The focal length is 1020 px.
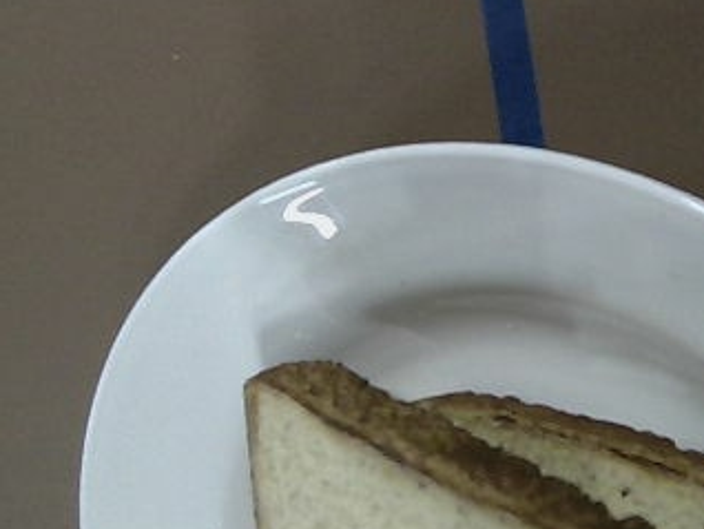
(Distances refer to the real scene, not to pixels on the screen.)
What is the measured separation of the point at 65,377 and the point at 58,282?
0.094 feet

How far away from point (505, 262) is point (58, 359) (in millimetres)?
164

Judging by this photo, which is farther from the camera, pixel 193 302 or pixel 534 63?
pixel 193 302

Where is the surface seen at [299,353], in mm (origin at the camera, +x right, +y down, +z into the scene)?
(-11, 20, 239)

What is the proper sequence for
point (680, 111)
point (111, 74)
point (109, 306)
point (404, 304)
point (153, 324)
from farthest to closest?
point (109, 306), point (111, 74), point (153, 324), point (404, 304), point (680, 111)

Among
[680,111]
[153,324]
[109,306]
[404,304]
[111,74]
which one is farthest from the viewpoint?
[109,306]

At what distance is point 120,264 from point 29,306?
41 mm

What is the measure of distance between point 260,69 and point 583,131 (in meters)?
0.084

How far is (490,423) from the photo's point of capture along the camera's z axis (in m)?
0.215

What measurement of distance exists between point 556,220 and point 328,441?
5.7 centimetres

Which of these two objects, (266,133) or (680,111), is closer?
(680,111)

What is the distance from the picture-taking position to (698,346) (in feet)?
0.610

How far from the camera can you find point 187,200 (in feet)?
0.897

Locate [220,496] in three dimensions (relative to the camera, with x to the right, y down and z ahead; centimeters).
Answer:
(-3.2, 5.7, 26.4)

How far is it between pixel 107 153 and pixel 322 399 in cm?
12.8

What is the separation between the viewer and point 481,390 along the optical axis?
0.227 metres

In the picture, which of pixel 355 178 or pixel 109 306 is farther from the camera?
pixel 109 306

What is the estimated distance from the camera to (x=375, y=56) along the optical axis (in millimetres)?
233

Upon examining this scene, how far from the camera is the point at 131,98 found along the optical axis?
275mm

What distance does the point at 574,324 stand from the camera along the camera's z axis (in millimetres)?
205

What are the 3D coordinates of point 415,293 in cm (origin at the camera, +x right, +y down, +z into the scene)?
(1.3, 0.6, 21.8)

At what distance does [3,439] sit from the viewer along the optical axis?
1.106 ft

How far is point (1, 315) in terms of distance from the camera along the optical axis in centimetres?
32.4
